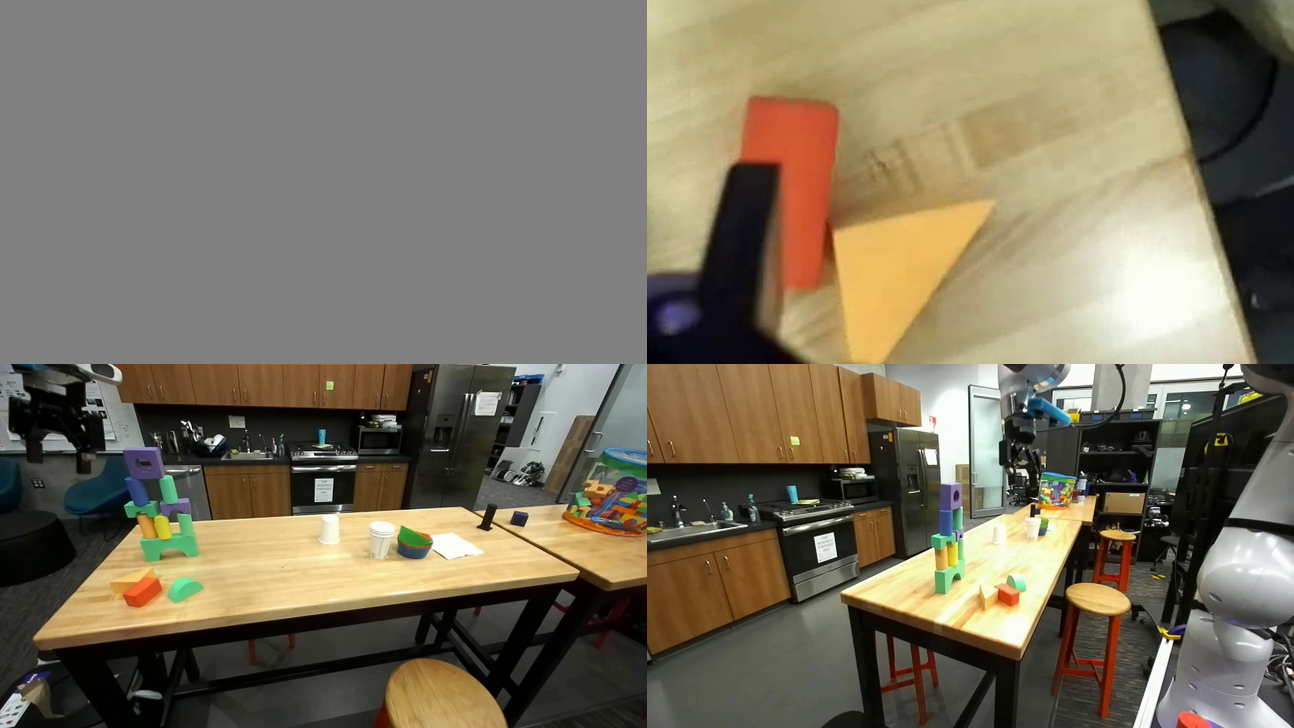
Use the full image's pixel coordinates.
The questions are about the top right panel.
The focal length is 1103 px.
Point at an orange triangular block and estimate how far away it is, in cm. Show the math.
Location: (901, 272)
Edge pixels: (843, 227), (934, 292)
Apparent span = sqrt((934 - 843)^2 + (292 - 227)^2) = 112 px
Real span: about 4.9 cm
Distance = focal length * real span / apparent span = 1103 * 4.9 / 112 = 48.3 cm
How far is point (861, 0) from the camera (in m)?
0.501
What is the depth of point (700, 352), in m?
0.108
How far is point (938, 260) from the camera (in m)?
0.474
